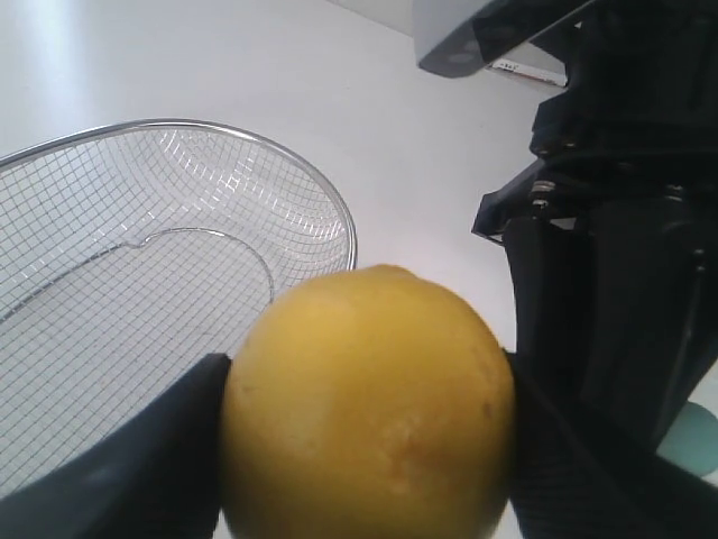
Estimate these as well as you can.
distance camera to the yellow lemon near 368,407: 8.6 cm
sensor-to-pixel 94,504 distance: 6.5 cm
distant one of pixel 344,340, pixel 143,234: pixel 143,234
